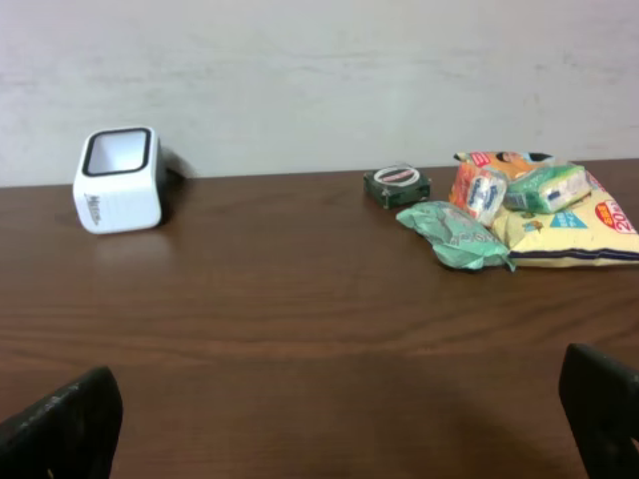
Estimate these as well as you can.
distance from camera to the orange snack packet located at (481,193) (cm)? Return JSON.

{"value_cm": 42.7}

what is distance of the surface at (11,186) to the camera
(in cm) Return JSON.

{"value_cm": 62.2}

depth of the scanner located at (120,180)
(in cm) Return JSON.

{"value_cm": 45.9}

hey which is further back, the surface at (205,97) or the teal wrapper located at (451,234)
Return JSON.

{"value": "surface at (205,97)"}

Based on this photo, what's the distance between the scanner located at (120,180) and the teal wrapper located at (451,234) (cm)? Return JSON.

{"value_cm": 34.4}

